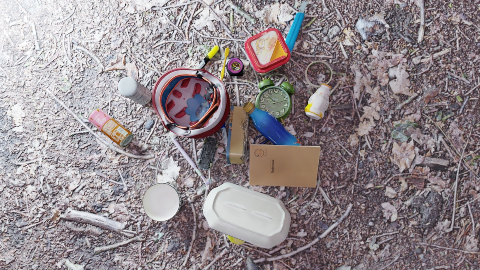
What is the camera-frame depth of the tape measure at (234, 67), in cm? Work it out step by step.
Edges: (234, 57), (234, 75)
Physical span parallel to the image plane: about 5.8 cm
Span in the image = 75 - 57 = 18 px
Focal length: about 340 px
Depth = focal length * physical span / span in the image = 340 * 5.8 / 18 = 109.6 cm
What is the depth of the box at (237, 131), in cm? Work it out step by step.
Edges: (239, 106), (235, 164)
Physical span parallel to the image plane: about 17.4 cm
Span in the image = sqrt((239 - 235)^2 + (164 - 106)^2) = 58 px
Depth = focal length * physical span / span in the image = 340 * 17.4 / 58 = 102.0 cm
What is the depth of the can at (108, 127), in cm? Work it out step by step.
Edges: (91, 112), (130, 142)
Physical span parallel to the image plane: about 15.9 cm
Span in the image = sqrt((130 - 91)^2 + (142 - 112)^2) = 49 px
Depth = focal length * physical span / span in the image = 340 * 15.9 / 49 = 110.3 cm
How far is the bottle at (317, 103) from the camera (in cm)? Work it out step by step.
Edges: (326, 84), (311, 118)
Physical span parallel to the image plane: about 11.6 cm
Span in the image = sqrt((326 - 311)^2 + (118 - 84)^2) = 37 px
Depth = focal length * physical span / span in the image = 340 * 11.6 / 37 = 106.6 cm
